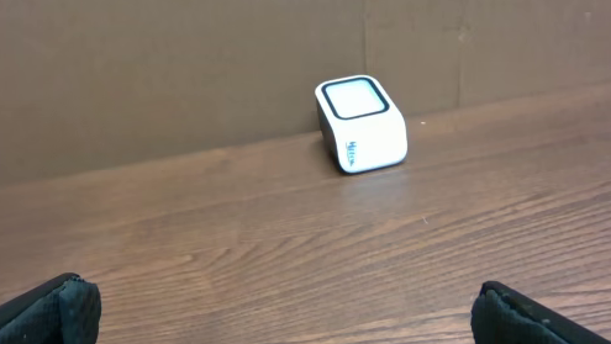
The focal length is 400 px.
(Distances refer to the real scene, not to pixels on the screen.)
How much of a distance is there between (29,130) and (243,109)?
33.7 cm

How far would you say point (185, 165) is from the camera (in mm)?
587

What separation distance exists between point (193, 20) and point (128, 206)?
269 millimetres

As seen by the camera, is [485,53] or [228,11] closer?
[228,11]

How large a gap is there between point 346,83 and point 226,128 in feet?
0.673

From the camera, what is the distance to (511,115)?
595mm

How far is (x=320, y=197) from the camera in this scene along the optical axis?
18.47 inches

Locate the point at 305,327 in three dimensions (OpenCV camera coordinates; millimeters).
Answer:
(-1, 119, 313)

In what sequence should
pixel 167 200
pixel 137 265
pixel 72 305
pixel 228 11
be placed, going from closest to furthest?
pixel 72 305 → pixel 137 265 → pixel 167 200 → pixel 228 11

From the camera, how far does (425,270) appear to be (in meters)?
0.350

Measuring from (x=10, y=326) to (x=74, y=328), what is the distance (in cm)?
2.3

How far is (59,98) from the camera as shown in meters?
0.575

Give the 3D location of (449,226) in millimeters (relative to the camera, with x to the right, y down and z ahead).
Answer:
(138, 52, 396)

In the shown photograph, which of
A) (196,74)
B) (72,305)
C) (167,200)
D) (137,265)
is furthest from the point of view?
(196,74)

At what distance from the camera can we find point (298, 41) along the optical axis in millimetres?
573

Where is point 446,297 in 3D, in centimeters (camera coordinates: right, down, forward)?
(10.9, 9.8, 32.2)

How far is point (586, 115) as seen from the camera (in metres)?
0.568

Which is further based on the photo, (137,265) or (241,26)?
(241,26)

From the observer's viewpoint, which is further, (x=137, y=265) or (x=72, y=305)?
(x=137, y=265)

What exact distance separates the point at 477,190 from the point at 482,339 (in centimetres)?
37.8

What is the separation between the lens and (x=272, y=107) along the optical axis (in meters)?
0.619

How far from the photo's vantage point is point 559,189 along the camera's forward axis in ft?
1.402

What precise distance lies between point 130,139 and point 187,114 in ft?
0.338
